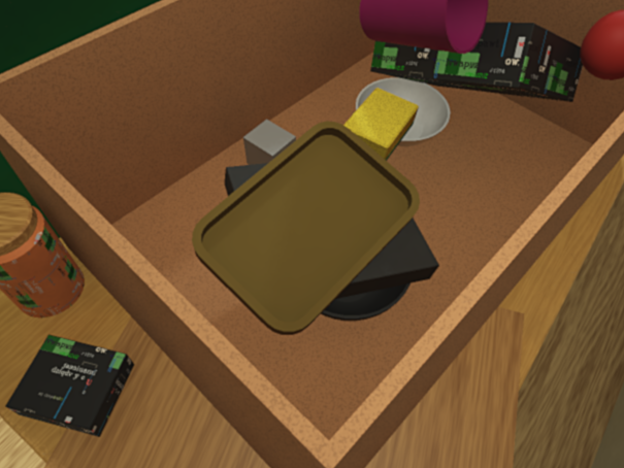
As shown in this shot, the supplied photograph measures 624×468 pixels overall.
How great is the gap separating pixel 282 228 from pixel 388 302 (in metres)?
0.146

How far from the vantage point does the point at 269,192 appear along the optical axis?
1.508 ft

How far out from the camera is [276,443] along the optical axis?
0.321 meters

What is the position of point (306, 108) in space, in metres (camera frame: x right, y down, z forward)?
(-0.007, -0.180, 0.722)

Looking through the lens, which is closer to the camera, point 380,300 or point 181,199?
point 380,300

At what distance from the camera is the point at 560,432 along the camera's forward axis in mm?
1268

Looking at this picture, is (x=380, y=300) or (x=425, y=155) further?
(x=425, y=155)

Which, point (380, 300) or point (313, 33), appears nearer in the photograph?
point (380, 300)

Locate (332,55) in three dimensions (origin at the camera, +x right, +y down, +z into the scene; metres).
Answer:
(0.030, -0.259, 0.726)

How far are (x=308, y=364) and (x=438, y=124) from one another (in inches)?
14.66

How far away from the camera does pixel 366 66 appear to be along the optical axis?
78.1cm

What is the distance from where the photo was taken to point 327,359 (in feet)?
1.658

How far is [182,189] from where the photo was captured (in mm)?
633

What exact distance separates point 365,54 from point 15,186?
1.795 ft

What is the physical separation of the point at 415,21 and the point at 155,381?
433 millimetres

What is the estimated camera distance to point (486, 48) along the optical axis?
0.515 metres

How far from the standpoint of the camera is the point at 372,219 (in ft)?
1.514
